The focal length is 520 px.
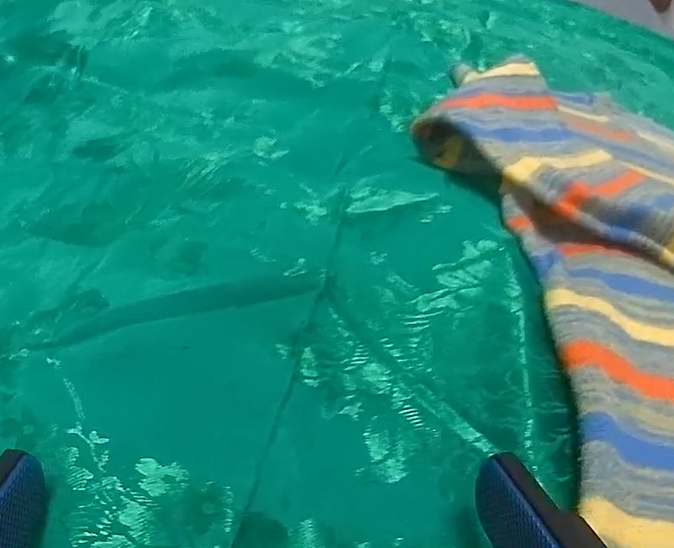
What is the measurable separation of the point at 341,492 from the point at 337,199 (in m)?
0.12

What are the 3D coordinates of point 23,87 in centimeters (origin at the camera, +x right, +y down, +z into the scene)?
(-19.9, -12.7, 28.0)

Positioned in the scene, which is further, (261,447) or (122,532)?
(261,447)

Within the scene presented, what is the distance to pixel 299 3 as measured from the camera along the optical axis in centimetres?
47.3

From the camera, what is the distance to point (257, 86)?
0.947ft

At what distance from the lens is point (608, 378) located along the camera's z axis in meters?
0.14

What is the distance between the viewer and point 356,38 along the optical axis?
38.4cm

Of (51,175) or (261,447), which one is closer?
(261,447)

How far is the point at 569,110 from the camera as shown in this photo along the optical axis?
337 mm

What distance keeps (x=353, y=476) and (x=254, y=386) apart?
0.118 ft

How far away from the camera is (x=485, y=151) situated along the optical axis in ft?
0.73

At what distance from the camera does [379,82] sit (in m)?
0.31

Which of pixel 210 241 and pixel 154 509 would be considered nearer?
pixel 154 509

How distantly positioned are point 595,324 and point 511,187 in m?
0.08

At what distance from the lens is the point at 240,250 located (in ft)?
0.57

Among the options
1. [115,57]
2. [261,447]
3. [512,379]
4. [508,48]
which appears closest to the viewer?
[261,447]

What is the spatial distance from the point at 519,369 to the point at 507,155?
116 mm

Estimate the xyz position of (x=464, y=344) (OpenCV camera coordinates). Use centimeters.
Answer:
(3.9, 2.1, 15.2)

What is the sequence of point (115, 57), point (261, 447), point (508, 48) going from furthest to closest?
point (508, 48)
point (115, 57)
point (261, 447)

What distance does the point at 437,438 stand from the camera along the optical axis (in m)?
0.13

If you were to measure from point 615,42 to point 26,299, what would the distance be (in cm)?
78.3

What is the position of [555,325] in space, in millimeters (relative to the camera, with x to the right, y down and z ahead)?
(70, 15, 156)

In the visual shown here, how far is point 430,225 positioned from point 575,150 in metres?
0.14
